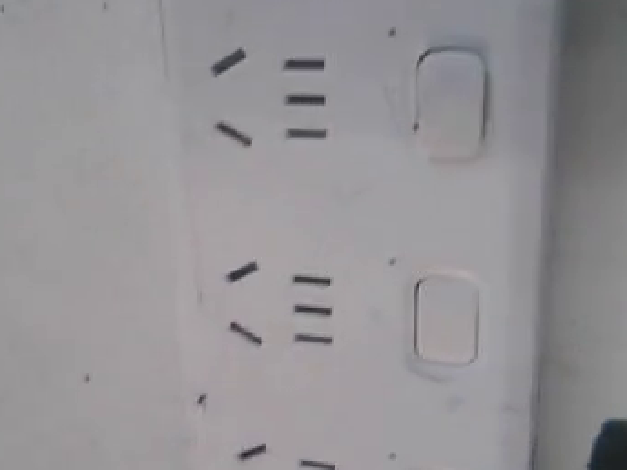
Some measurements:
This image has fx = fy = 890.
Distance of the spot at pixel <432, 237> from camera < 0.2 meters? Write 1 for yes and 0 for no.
1
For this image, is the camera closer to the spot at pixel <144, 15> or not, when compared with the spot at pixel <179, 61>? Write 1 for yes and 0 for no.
0
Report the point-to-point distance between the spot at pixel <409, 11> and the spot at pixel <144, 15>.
0.075 meters
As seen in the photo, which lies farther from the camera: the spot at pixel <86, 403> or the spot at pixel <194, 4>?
the spot at pixel <86, 403>
